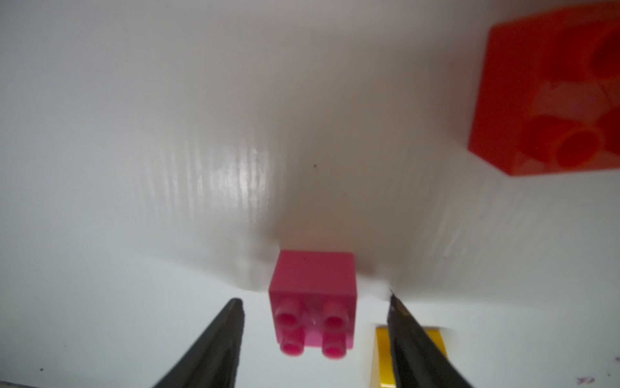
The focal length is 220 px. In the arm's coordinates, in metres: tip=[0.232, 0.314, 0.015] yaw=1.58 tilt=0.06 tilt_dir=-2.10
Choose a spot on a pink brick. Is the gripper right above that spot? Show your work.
Pink brick: at (314, 279)
Spot straight below the gripper: (313, 315)
Offset right in the picture ≈ 0.000 m
Offset up in the picture ≈ 0.022 m
Picture right, in the arm's axes = (cos(yaw), sin(yaw)) = (cos(1.58), sin(1.58)) = (-0.009, 1.000)
Picture up, in the arm's axes = (-sin(yaw), cos(yaw)) = (-1.000, -0.009)
Move = offset right × picture right + offset up × picture up = 0.000 × (-0.009, 1.000) + 0.022 × (-1.000, -0.009) = (-0.022, 0.000) m
New position = tip + move = (0.232, 0.314) + (-0.022, 0.000) = (0.210, 0.314) m
Length of the move = √((-0.022)² + 0.000²) = 0.022 m
Lined up (within 0.02 m)? 0.022 ≥ 0.02, so no
